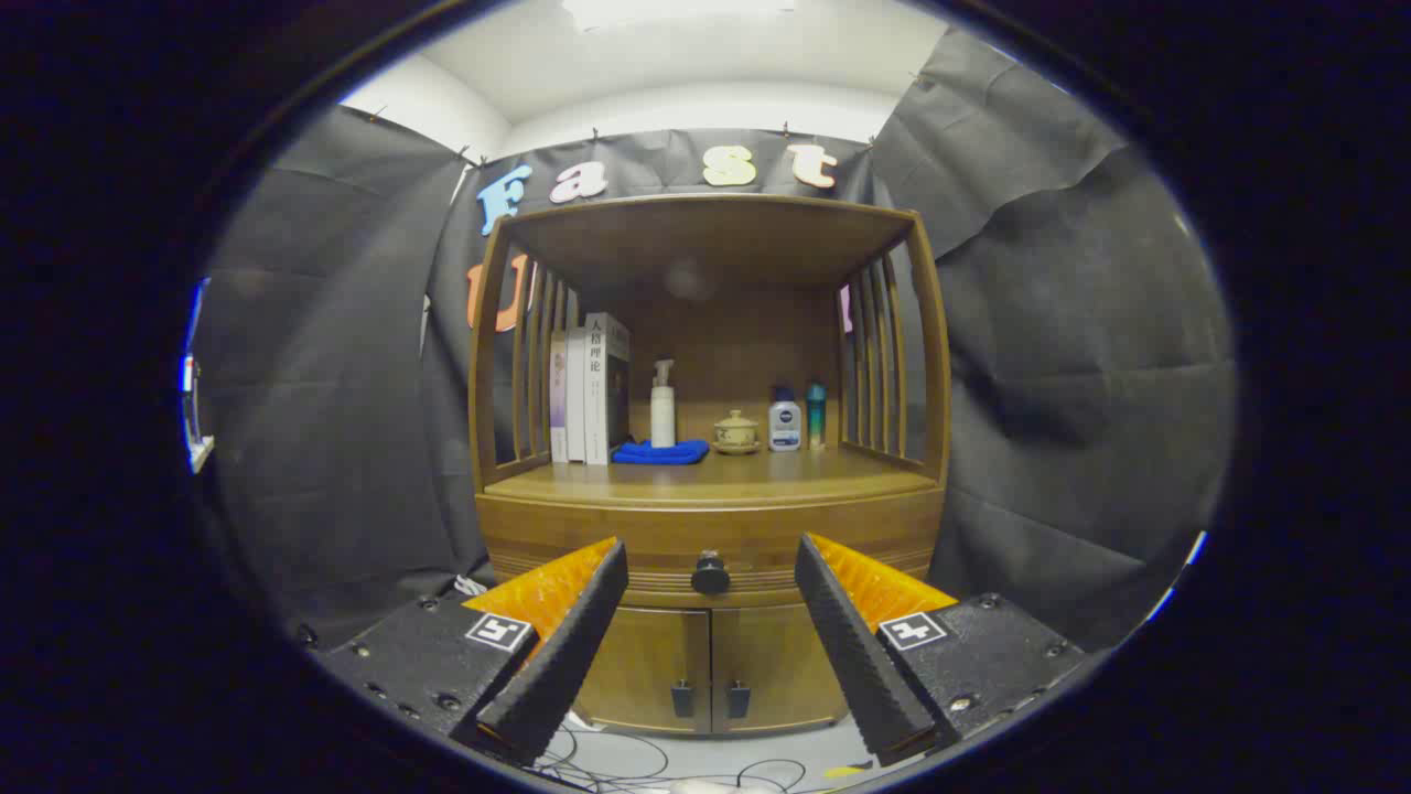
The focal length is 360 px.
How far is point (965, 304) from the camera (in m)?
0.782
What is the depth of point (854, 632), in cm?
7.0
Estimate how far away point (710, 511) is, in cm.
33.2
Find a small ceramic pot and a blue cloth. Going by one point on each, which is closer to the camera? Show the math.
Small ceramic pot: pixel (736, 431), depth ≈ 61.9 cm
Blue cloth: pixel (634, 453), depth ≈ 55.0 cm
Depths: 55.0 < 61.9
Answer: blue cloth
